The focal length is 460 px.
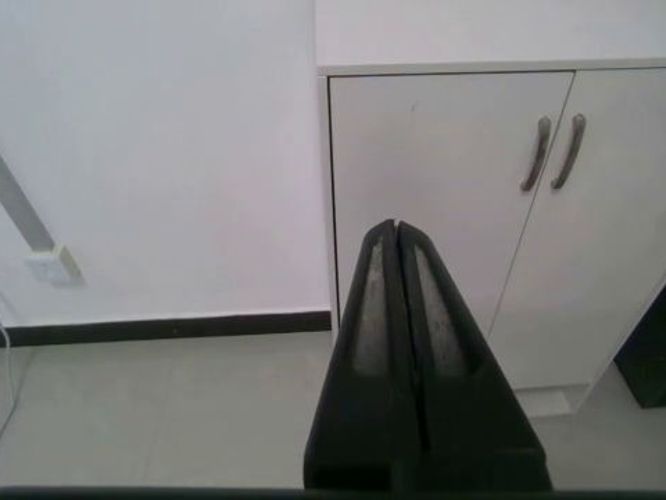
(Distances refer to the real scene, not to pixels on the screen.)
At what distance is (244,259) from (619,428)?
1.004m

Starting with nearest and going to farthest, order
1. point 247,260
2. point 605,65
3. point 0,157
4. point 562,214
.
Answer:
point 605,65
point 562,214
point 0,157
point 247,260

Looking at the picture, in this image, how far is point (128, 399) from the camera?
3.820 feet

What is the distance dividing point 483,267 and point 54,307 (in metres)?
1.078

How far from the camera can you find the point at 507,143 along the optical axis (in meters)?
0.553

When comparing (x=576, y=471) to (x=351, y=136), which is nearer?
(x=351, y=136)

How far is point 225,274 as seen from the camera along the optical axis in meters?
1.139

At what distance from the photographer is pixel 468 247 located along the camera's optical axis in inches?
26.53

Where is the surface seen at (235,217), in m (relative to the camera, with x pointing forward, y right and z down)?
(1.017, -0.214, -0.071)

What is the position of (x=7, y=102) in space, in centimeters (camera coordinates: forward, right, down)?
(83.4, -57.3, -26.1)

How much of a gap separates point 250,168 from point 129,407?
684 mm

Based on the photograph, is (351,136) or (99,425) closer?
(351,136)

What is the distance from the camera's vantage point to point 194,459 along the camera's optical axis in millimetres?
1058

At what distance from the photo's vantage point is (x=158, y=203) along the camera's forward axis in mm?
989

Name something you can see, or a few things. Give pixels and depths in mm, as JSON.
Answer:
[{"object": "cabinet", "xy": [472, 181], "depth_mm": 590}]

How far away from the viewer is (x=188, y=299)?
3.916 ft

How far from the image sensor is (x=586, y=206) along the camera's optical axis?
62.9 cm

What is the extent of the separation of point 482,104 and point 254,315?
0.879 meters
